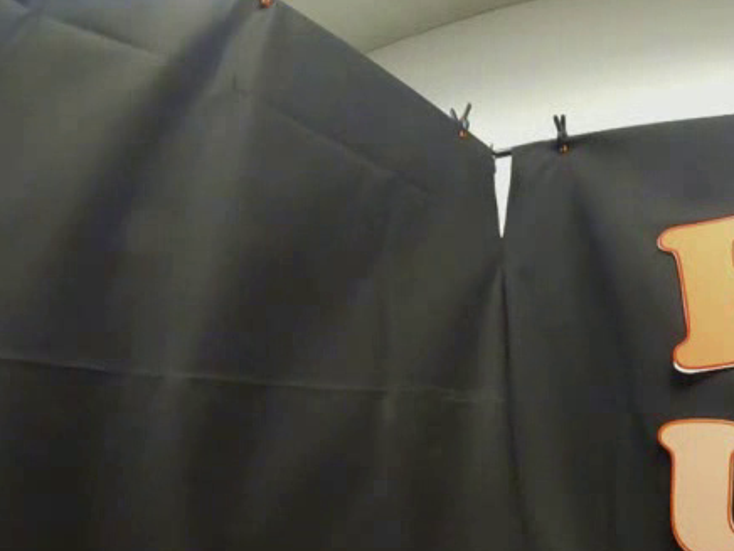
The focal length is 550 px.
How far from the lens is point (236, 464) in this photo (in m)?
0.578

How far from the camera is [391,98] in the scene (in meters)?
0.958

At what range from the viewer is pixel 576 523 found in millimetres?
839

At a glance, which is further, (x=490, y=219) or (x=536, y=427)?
(x=490, y=219)

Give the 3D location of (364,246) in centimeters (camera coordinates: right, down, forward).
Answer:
(-0.5, -4.9, 83.4)

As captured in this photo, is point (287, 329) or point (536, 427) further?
point (536, 427)

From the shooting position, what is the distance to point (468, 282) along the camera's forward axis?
1.030 m

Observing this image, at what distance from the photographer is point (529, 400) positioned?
0.983 metres

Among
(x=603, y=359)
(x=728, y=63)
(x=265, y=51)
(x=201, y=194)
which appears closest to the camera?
(x=201, y=194)

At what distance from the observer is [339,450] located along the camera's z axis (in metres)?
0.685

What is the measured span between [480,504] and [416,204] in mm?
609

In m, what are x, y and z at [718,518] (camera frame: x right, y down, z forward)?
(0.549, 0.461, 0.658)

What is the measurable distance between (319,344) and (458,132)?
0.670 metres

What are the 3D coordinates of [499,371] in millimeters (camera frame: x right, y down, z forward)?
(256, 213, 1012)

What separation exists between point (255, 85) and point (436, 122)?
487 mm

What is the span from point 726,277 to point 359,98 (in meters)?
0.745

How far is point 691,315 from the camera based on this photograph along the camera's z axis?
820 mm

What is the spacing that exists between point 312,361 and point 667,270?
0.669 m

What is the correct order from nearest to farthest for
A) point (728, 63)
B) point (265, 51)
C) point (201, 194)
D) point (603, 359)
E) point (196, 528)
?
point (196, 528) → point (201, 194) → point (265, 51) → point (603, 359) → point (728, 63)

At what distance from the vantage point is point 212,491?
1.791ft

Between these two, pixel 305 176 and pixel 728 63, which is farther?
pixel 728 63

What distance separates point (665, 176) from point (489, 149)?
0.431 metres

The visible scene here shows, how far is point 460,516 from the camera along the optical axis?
796mm
